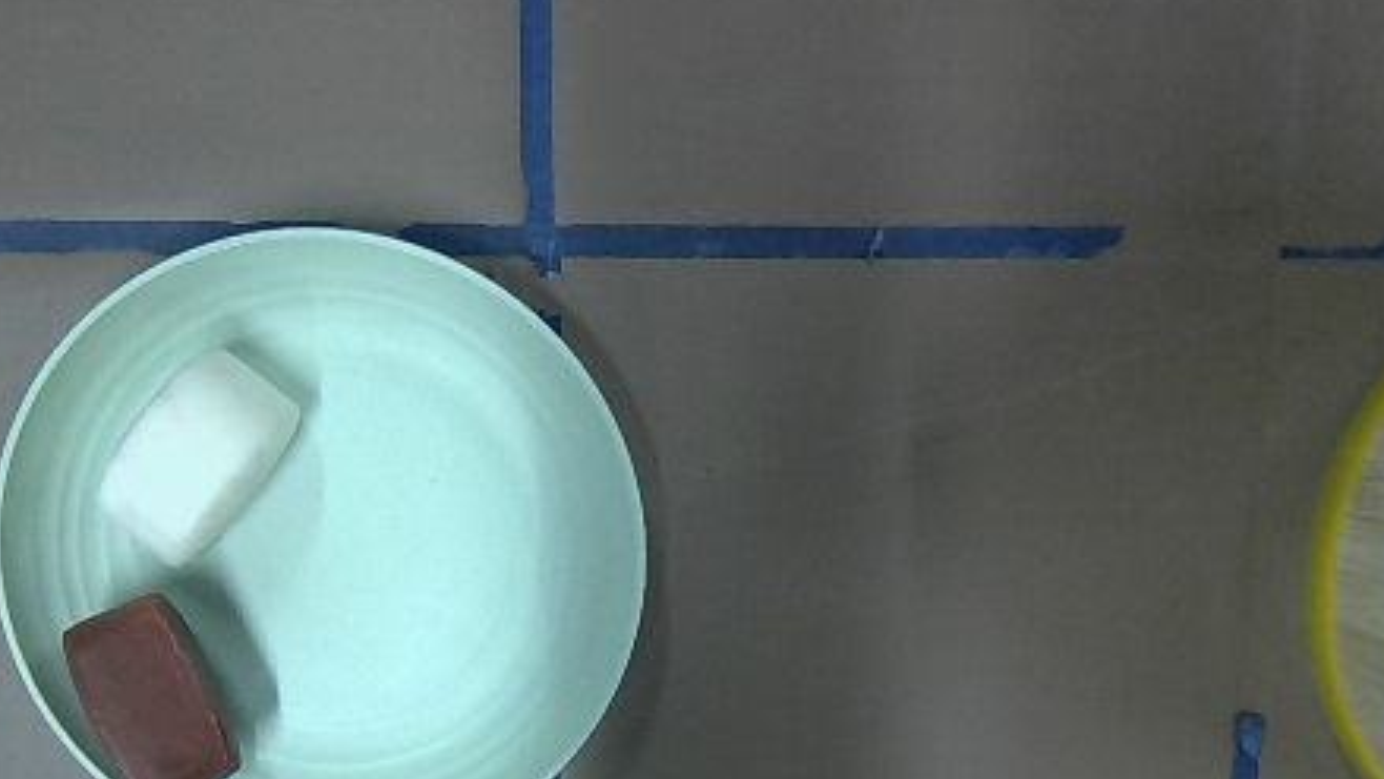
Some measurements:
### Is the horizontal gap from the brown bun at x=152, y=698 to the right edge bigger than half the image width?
yes

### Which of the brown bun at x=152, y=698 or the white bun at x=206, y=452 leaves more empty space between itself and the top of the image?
the brown bun

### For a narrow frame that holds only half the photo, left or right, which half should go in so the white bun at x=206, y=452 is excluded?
right

